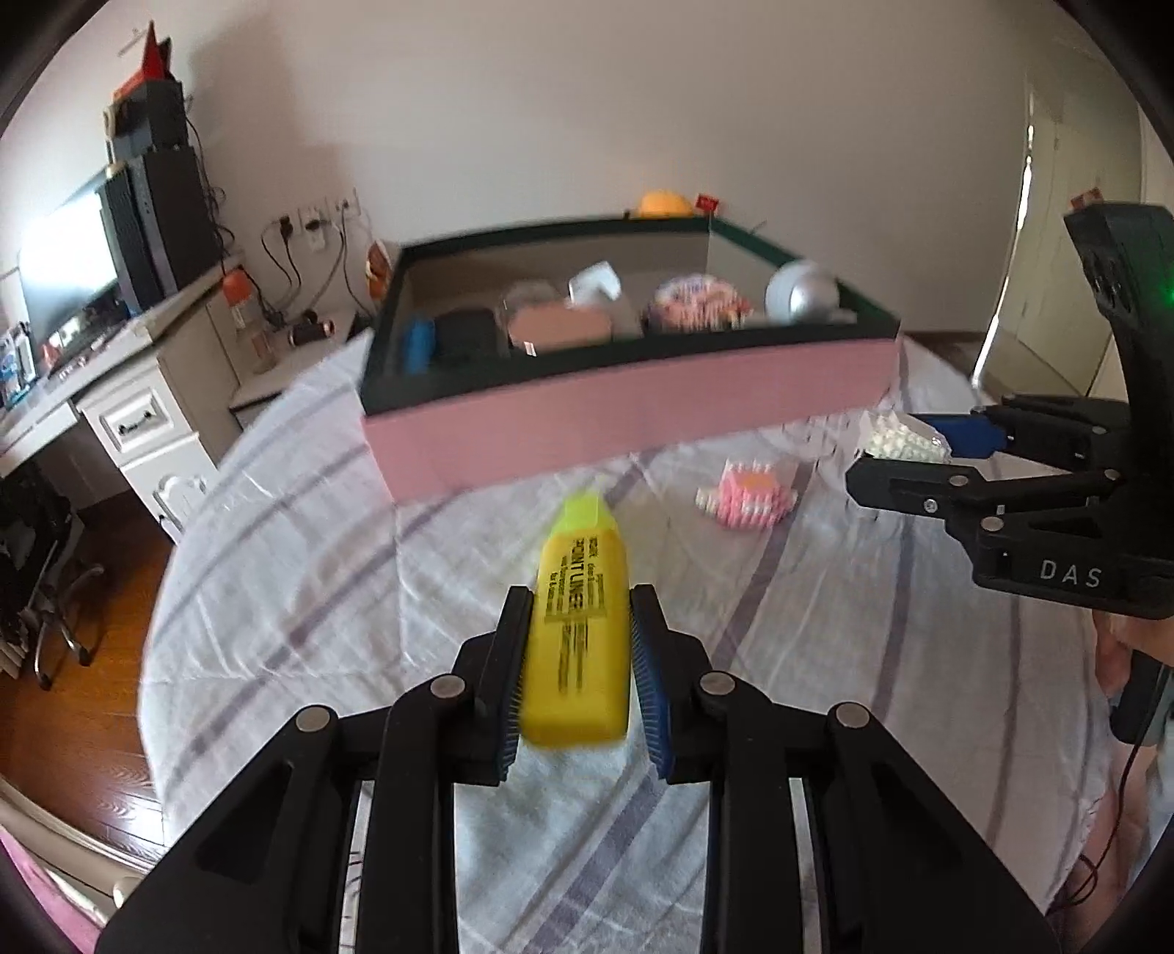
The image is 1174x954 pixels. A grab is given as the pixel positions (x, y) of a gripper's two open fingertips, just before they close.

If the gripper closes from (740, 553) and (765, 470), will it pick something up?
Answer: Yes

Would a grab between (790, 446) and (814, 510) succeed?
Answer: No

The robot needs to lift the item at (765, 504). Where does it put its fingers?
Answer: [[726, 462], [741, 554]]

